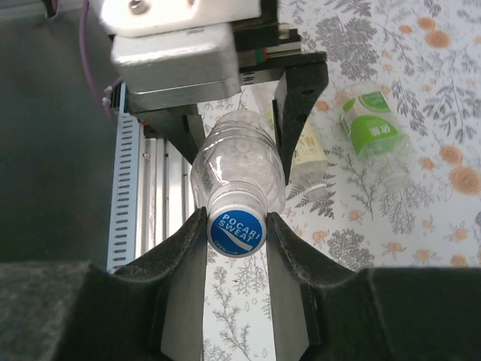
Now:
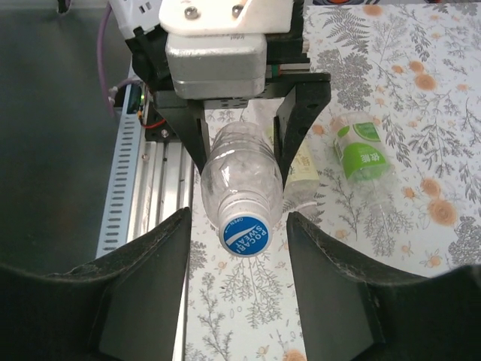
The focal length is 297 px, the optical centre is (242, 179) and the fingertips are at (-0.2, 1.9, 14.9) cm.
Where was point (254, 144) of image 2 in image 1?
[248, 130]
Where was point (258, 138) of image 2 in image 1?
[255, 123]
